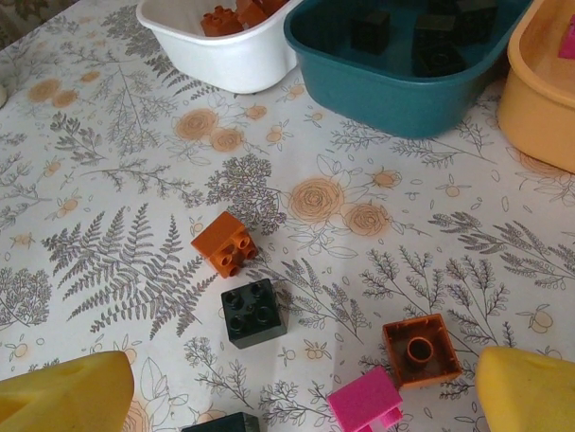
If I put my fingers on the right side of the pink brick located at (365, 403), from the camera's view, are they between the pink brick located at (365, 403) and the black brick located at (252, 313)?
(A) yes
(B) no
(B) no

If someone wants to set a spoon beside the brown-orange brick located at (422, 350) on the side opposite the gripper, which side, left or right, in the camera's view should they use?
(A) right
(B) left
(A) right

